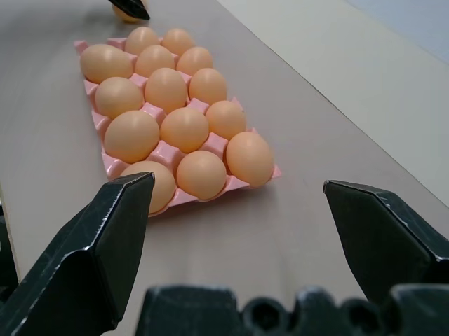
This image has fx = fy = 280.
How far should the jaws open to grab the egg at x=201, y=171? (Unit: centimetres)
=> 3.9cm
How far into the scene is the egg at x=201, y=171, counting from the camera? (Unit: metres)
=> 0.205m
